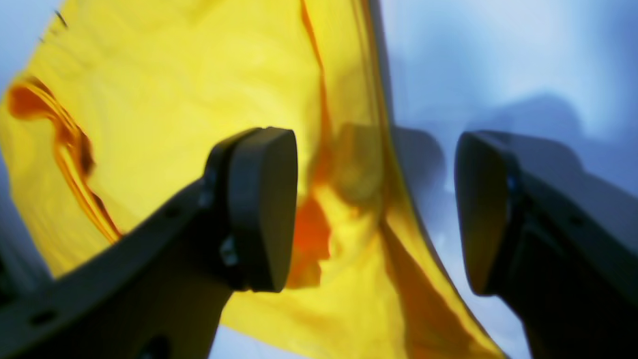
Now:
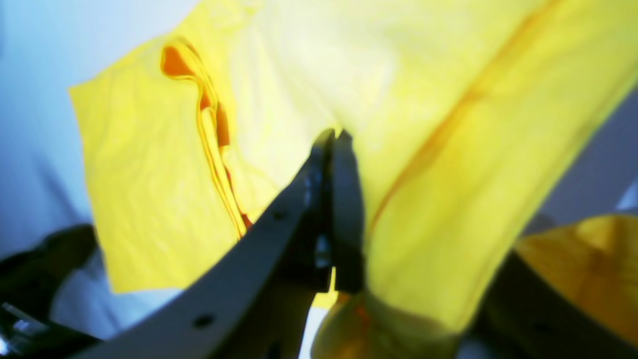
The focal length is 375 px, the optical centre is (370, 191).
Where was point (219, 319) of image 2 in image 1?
on the gripper
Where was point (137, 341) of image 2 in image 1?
on the gripper
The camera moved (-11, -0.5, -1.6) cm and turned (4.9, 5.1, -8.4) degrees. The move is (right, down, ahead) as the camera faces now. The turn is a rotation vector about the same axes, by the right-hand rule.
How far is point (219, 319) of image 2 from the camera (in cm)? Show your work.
Same point in image 1: it moves with the camera, so can't triangulate
Depth by eye: about 5.7 cm
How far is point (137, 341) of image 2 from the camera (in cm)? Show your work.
Same point in image 1: it moves with the camera, so can't triangulate
Depth by eye: about 5.2 cm
